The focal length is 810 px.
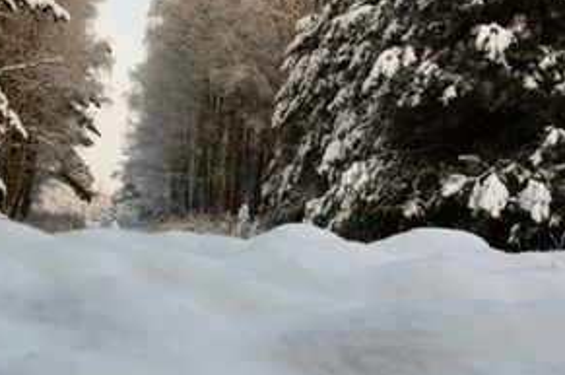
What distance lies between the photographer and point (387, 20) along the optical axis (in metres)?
10.6

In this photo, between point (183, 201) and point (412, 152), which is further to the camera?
point (183, 201)

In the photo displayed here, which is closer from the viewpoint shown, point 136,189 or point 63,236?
point 63,236

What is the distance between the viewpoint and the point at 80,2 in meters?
15.5

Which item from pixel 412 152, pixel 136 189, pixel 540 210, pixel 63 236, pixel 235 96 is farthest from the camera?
pixel 136 189

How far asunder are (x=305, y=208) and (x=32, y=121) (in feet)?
22.2

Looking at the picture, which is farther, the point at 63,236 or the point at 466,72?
the point at 466,72

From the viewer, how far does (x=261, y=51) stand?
60.7 ft

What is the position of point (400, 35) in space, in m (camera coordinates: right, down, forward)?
(1.52, -1.94, 10.22)

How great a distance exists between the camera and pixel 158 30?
2400cm

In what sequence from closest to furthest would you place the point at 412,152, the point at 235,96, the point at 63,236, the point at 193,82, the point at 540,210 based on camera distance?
the point at 63,236 → the point at 540,210 → the point at 412,152 → the point at 235,96 → the point at 193,82

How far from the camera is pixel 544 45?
9.10 m

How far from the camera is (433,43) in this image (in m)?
9.76

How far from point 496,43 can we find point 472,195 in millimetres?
1720

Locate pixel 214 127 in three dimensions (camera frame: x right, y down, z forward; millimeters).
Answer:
(-1952, -1737, 23131)

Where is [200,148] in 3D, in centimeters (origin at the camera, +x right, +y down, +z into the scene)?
(-258, -124, 2556)

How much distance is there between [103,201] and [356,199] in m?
26.1

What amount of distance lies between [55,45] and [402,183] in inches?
322

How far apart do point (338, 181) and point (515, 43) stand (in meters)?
2.76

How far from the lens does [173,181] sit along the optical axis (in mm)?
26969

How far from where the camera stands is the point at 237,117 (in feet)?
68.6

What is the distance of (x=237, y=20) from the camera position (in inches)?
751

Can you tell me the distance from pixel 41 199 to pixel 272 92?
13348mm
